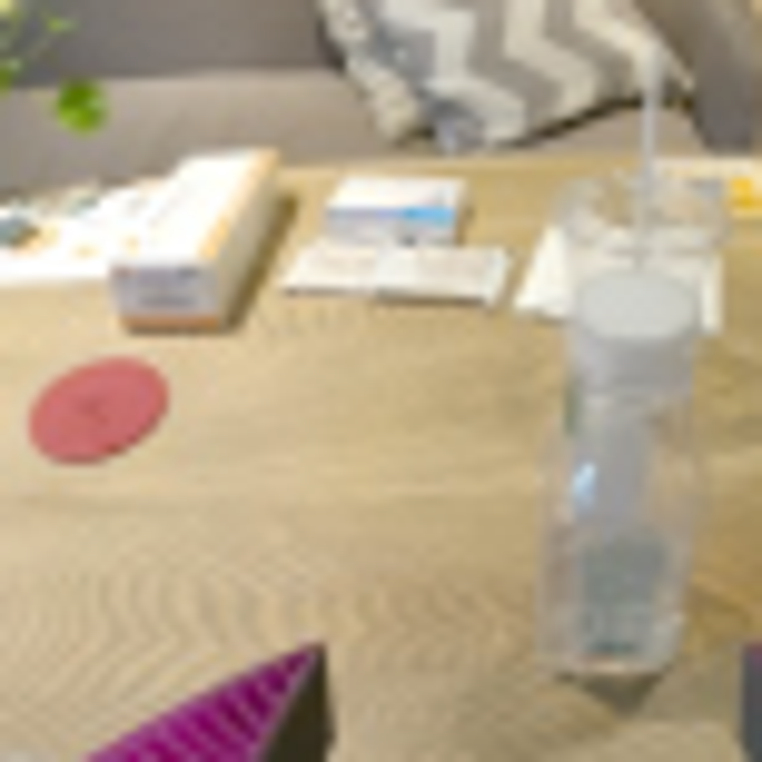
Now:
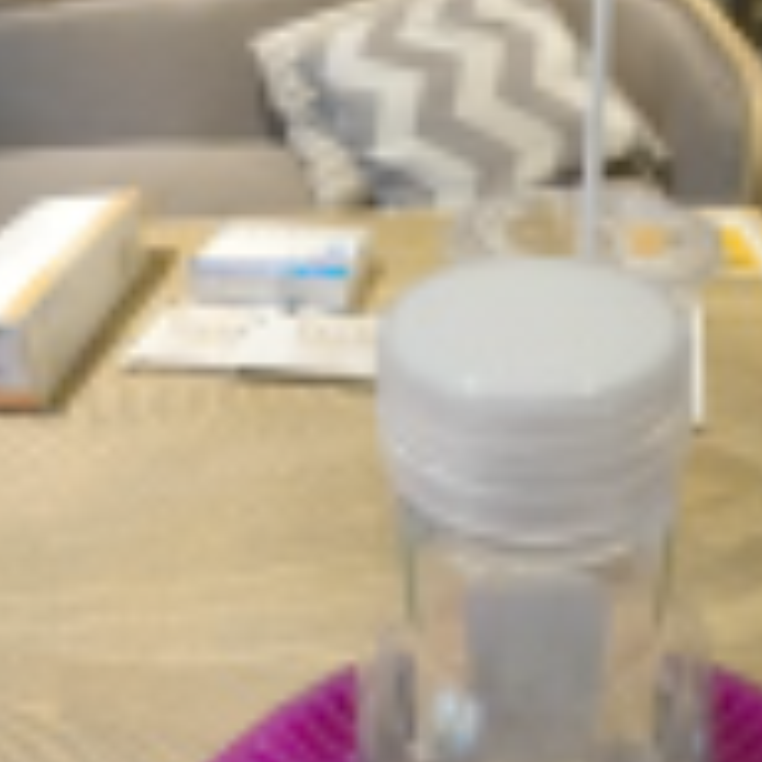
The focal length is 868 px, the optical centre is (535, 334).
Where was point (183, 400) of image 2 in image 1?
[335, 317]
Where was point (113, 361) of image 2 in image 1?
[271, 287]
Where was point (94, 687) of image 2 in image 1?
[313, 517]
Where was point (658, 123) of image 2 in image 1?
[685, 58]
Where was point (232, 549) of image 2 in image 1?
[396, 421]
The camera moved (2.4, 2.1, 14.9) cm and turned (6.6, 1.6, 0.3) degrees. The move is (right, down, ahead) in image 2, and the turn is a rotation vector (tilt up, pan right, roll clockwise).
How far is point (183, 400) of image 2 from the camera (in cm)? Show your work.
Same point in image 1: (335, 317)
Lens distortion: too large to triangulate
Depth by eye ≈ 37.6 cm
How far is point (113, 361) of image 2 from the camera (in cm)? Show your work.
Same point in image 1: (271, 287)
Lens distortion: too large to triangulate
Depth by eye ≈ 40.3 cm
